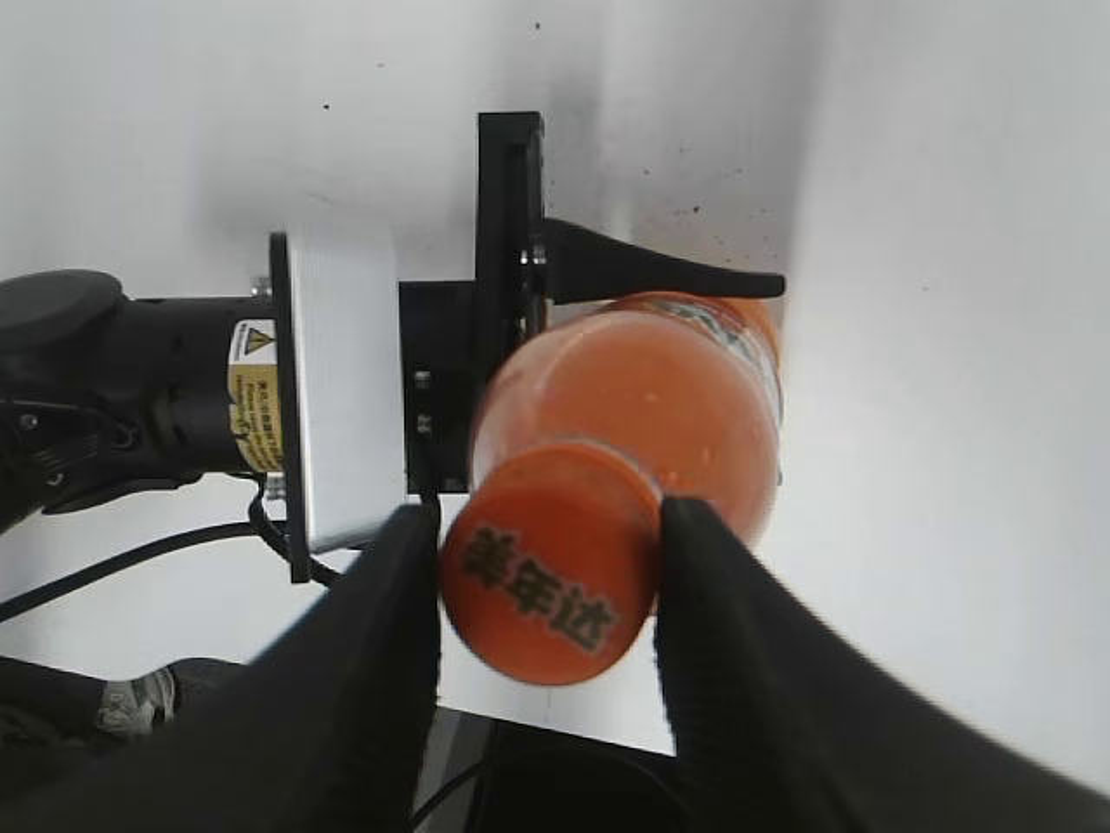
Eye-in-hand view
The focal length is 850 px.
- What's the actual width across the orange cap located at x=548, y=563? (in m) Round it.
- About 0.03 m, judging by the image.
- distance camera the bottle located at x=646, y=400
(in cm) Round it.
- Roughly 14 cm from the viewpoint.
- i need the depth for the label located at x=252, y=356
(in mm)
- Depth: 228 mm.
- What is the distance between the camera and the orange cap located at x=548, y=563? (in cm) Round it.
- I'd estimate 11 cm.
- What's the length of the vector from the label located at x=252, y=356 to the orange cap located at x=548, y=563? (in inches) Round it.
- I get 6 in.
